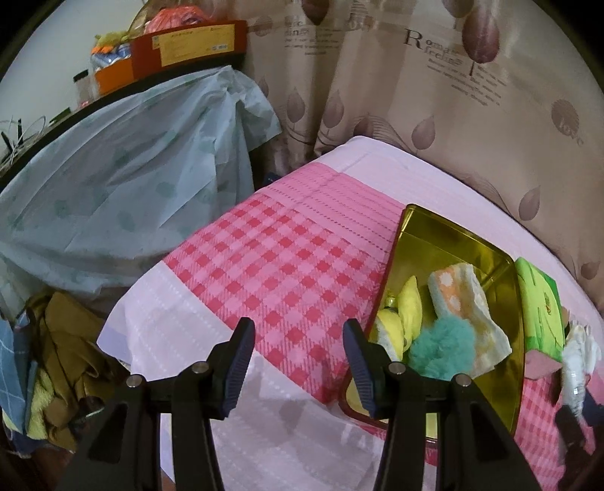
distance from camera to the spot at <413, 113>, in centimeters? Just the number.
38.4
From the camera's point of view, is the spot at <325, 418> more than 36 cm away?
Nope.
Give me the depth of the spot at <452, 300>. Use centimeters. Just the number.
19.4
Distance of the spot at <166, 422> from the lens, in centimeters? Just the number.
13.6
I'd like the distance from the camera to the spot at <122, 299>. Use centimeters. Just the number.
20.9
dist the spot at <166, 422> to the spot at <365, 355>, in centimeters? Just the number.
17.7
